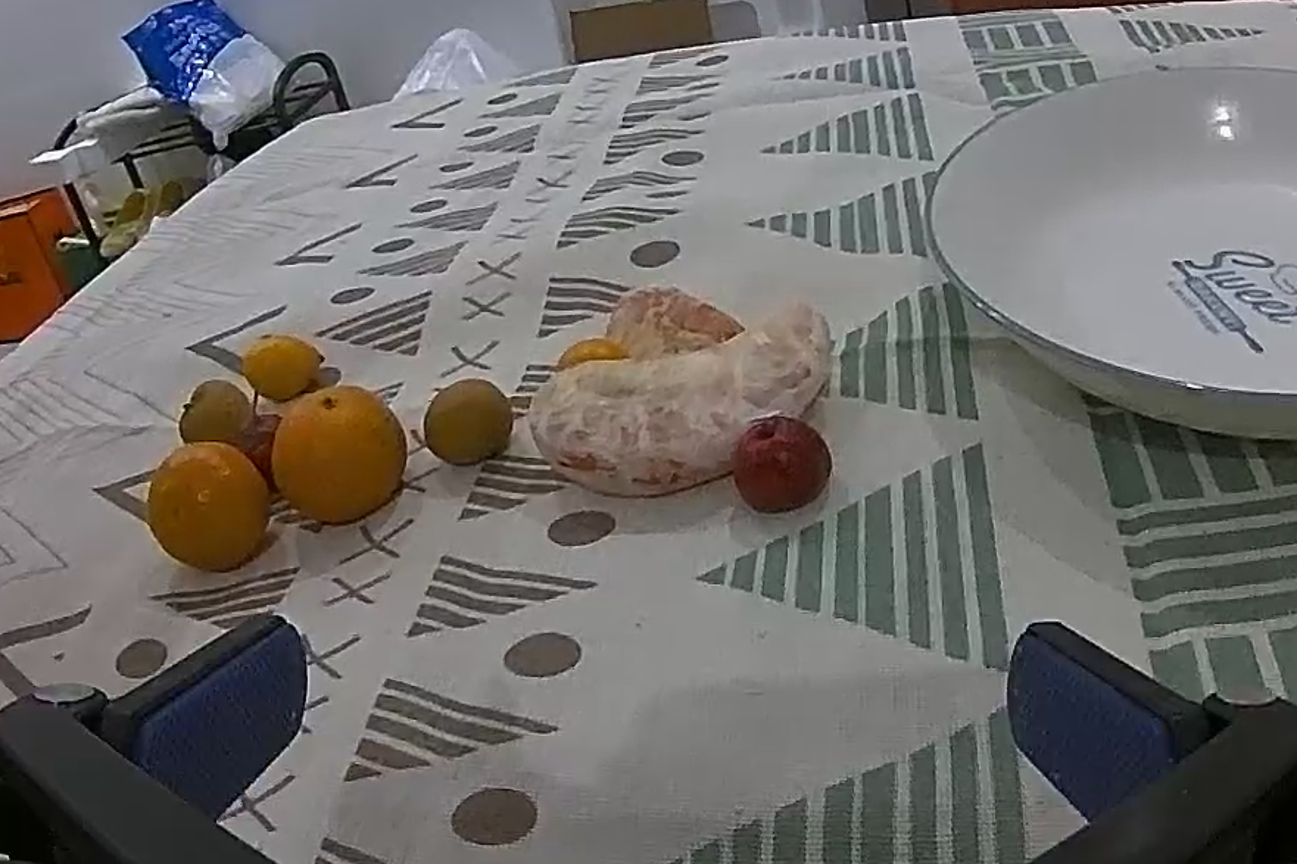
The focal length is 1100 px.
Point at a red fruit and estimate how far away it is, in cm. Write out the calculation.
Location: (783, 464)
Opposite edges: (732, 464), (832, 464)
Apparent size = 832 - 732 = 100 px
Real size ≈ 2.6 cm
Depth = focal length × real size / apparent size = 1100 × 2.6 / 100 = 28.6 cm
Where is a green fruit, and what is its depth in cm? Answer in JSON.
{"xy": [467, 420], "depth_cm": 32.8}
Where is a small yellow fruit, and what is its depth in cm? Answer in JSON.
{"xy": [592, 353], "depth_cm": 33.5}
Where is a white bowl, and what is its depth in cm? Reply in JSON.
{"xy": [1257, 255], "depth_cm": 31.9}
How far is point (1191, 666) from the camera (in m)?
0.209
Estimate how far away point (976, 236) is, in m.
0.326
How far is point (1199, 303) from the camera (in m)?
0.306
